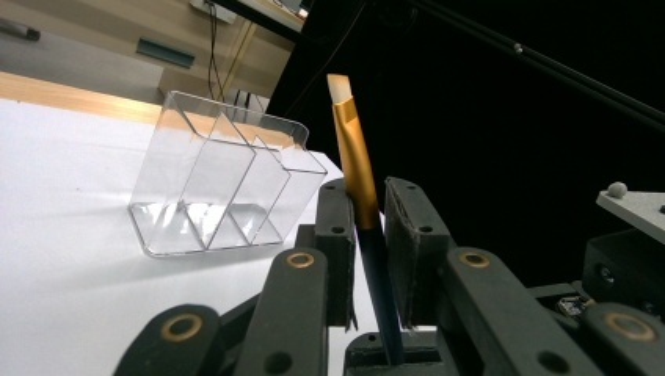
(1) Width across the organizer, please. Use centimetres. Format: JSON
Solution: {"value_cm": 13.0}
(2) How far from the camera would you say the organizer is in centimetres? Format: JSON
Solution: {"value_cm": 22.6}
